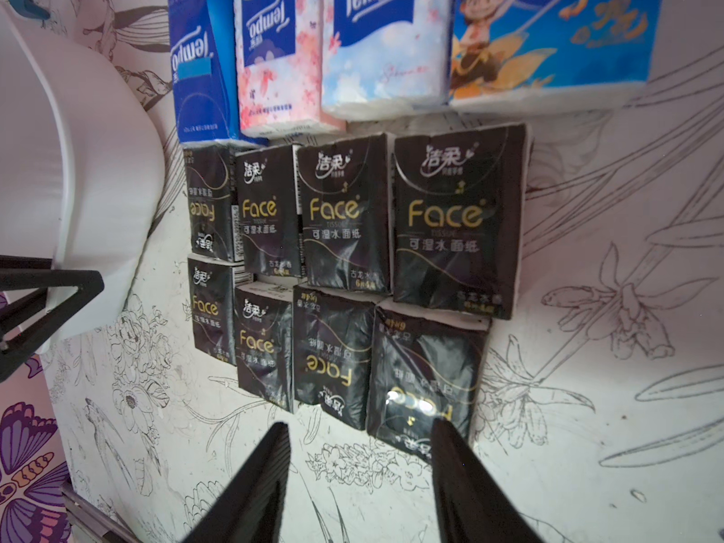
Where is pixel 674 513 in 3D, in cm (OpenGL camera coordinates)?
(11.3, -8.1, -11.2)

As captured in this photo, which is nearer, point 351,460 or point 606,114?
point 606,114

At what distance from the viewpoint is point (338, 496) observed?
199mm

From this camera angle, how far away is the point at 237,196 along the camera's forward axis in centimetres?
17.6

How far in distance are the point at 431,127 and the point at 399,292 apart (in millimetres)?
68

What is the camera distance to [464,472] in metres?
0.07

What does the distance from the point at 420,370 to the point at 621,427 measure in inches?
2.99

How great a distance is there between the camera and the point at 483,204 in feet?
0.35

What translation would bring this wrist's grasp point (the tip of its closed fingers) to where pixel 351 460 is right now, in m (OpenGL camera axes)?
(-0.006, -0.059, -0.092)

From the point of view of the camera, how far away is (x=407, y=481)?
17.0cm

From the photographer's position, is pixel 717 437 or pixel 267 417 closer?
pixel 717 437

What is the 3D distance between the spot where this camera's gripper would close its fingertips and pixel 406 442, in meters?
0.05

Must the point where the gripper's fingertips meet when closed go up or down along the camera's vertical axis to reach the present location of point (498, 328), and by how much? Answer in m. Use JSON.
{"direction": "up", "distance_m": 0.026}

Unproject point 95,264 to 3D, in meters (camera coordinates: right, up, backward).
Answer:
(-0.212, 0.005, -0.241)

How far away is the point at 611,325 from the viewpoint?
11.2 centimetres

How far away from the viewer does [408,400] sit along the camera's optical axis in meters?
0.13

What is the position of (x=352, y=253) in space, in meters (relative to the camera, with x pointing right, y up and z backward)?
(-0.004, 0.008, -0.137)

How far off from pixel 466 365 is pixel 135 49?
31.6 cm

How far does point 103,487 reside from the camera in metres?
0.45

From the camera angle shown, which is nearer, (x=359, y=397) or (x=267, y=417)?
(x=359, y=397)

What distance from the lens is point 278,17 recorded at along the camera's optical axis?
0.424ft

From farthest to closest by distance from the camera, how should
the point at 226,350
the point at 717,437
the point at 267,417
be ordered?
the point at 267,417 > the point at 226,350 > the point at 717,437

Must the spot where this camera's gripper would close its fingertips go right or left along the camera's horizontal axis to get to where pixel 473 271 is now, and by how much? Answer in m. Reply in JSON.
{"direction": "right", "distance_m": 0.040}

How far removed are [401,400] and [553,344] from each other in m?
0.07

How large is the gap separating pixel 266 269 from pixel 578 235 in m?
0.14

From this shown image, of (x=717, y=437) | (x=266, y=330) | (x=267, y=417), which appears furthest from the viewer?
(x=267, y=417)

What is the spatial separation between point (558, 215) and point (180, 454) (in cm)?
37.0
